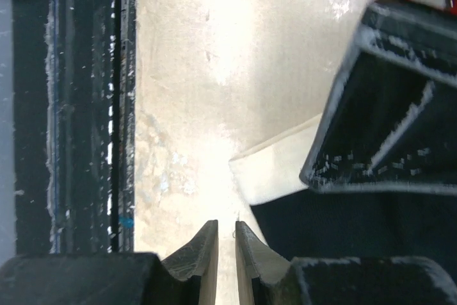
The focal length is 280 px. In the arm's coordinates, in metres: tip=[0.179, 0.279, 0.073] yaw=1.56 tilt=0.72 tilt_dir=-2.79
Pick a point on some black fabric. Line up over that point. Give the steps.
Black fabric: at (439, 227)
Where the gripper would land: (251, 199)
Error right in the picture ~ 0.120 m
Error up in the picture ~ -0.010 m
Picture right, in the arm's axes = (cos(yaw), sin(yaw)) = (cos(1.56), sin(1.56)) = (0.011, 1.000)
Picture up, in the arm's axes = (-sin(yaw), cos(yaw)) = (-1.000, 0.011)
Move = error right * picture right + error up * picture up = 0.120 * (0.011, 1.000) + (-0.010) * (-1.000, 0.011) = (0.011, 0.120) m
New position = tip + move = (0.179, 0.279) + (0.011, 0.120) = (0.190, 0.399) m
Distance to move = sqrt(0.011**2 + 0.120**2) = 0.121 m
Lined up already (within 0.02 m)? 0.121 >= 0.02, so no
